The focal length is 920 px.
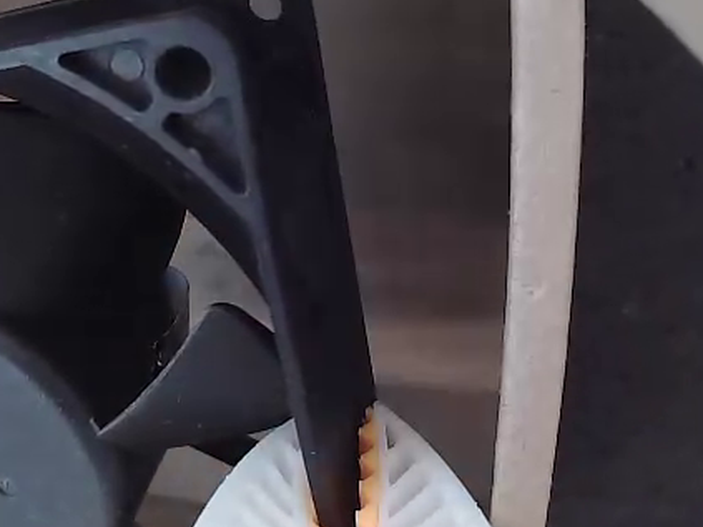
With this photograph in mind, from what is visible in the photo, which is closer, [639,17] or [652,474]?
[639,17]

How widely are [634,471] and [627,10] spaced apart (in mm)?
95

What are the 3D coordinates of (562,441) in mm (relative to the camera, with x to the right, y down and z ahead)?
(44, 37, 184)

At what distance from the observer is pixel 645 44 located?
0.517ft

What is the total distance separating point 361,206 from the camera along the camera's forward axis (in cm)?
17.8

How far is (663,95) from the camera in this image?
0.524 ft

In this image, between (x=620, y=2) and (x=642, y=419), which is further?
(x=642, y=419)

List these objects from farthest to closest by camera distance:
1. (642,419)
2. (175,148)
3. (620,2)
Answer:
(642,419)
(620,2)
(175,148)

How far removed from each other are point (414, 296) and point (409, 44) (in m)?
0.050

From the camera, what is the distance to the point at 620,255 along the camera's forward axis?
6.71 inches

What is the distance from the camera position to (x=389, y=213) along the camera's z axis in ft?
0.580

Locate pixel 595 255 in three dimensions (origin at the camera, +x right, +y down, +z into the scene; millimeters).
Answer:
(47, -2, 172)

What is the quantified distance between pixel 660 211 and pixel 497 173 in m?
0.033

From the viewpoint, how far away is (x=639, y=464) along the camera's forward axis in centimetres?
18.2

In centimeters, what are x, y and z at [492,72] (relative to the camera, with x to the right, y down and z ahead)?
(2.6, -3.5, 16.5)

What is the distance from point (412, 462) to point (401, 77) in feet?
0.254

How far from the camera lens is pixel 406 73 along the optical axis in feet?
0.551

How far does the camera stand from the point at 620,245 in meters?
0.170

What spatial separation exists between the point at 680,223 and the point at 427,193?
0.163ft

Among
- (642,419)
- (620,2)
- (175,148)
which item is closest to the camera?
(175,148)

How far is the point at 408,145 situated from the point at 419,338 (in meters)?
0.039

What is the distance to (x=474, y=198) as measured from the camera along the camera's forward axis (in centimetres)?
17.3
